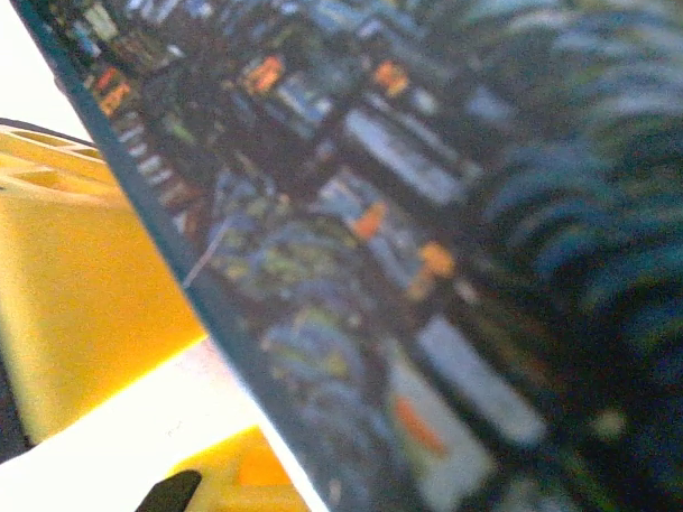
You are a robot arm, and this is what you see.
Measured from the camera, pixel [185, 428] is 156 mm away.
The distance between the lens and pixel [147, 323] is 64 mm.
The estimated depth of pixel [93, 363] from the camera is 61 mm.
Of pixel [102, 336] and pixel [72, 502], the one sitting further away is pixel [72, 502].
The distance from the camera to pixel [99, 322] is 59 mm.
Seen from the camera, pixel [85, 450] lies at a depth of 186 mm.
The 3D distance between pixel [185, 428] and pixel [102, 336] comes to 111 mm.
